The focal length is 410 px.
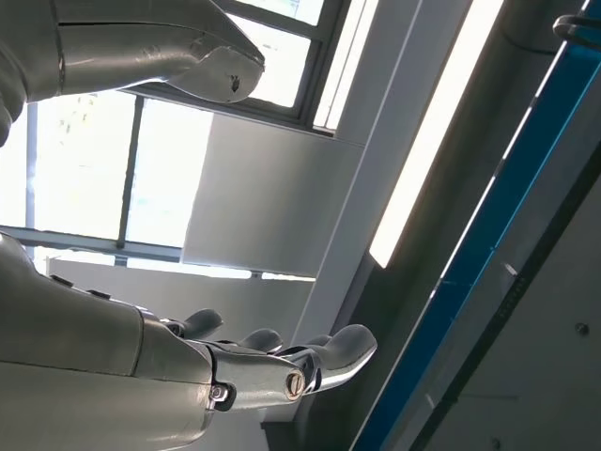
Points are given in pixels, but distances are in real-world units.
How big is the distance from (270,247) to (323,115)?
0.777m

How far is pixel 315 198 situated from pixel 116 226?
1125 mm

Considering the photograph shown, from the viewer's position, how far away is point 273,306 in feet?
8.386

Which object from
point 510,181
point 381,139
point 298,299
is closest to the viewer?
point 510,181

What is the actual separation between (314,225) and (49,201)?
145.3cm

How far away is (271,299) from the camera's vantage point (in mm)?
2521

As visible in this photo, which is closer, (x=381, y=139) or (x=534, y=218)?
(x=534, y=218)

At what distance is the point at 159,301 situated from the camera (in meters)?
2.399

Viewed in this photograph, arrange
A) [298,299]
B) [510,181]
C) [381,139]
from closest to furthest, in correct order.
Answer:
[510,181] < [381,139] < [298,299]

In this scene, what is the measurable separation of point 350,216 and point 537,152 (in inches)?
38.38

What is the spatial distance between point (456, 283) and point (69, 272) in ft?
6.615

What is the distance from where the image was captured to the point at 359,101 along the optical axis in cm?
190.7

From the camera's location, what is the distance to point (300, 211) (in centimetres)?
218.6

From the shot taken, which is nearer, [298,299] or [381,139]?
[381,139]

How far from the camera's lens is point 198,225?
6.984 ft

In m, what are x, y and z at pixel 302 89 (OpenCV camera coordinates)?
(0.007, -0.639, 1.920)

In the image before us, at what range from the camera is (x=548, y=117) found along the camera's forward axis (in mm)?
1160

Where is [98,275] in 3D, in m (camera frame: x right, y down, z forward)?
(-1.174, 0.292, 2.243)

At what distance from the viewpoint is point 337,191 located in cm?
215.4

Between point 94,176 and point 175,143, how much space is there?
47.8 cm

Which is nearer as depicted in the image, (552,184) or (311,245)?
(552,184)

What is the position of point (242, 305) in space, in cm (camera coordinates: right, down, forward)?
(-36.7, 50.7, 252.0)

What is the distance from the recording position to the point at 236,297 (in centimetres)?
247.4
